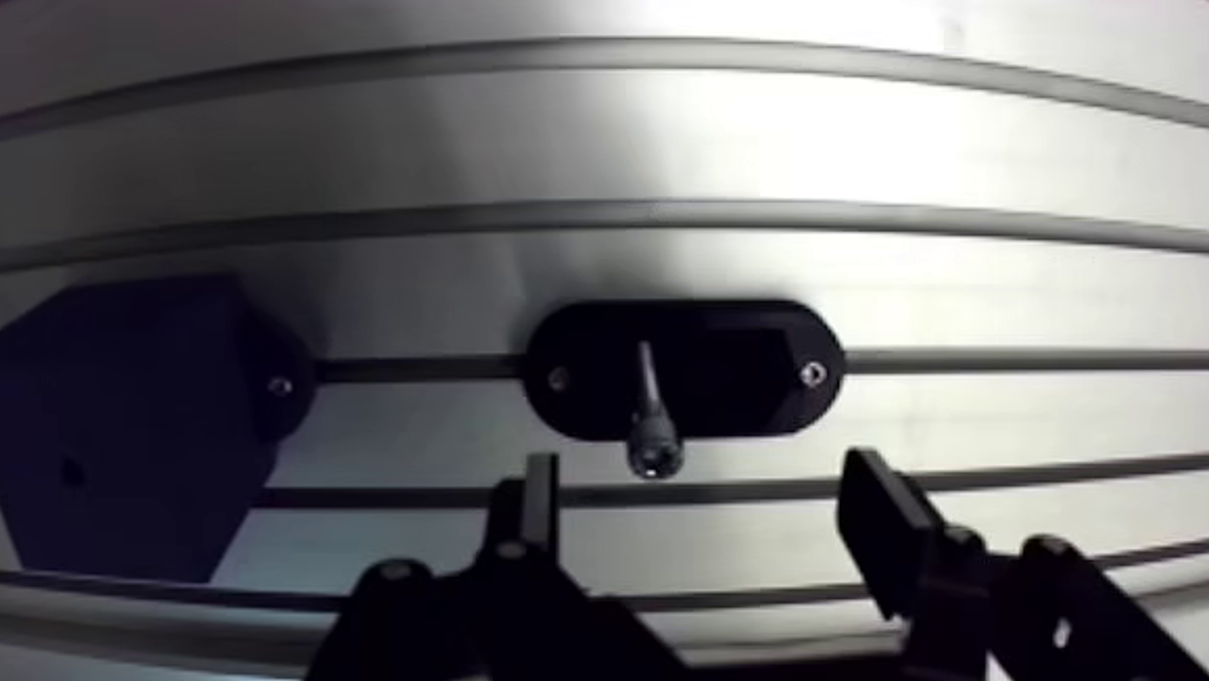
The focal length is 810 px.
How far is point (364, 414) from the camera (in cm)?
27.1
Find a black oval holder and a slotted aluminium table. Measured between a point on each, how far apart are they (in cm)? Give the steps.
Black oval holder: pixel (727, 372), depth: about 24.9 cm
Slotted aluminium table: pixel (727, 182), depth: about 23.6 cm
Offset in the image plane: about 5.8 cm
Depth offset = 24.9 - 23.6 = 1.3 cm
Distance = sqrt(offset in the image plane^2 + depth offset^2) = sqrt(5.8^2 + 1.3^2) = 5.9 cm
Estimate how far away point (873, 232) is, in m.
0.243
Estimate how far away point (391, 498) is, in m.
0.289
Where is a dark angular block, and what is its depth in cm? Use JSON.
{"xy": [111, 425], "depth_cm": 19.5}
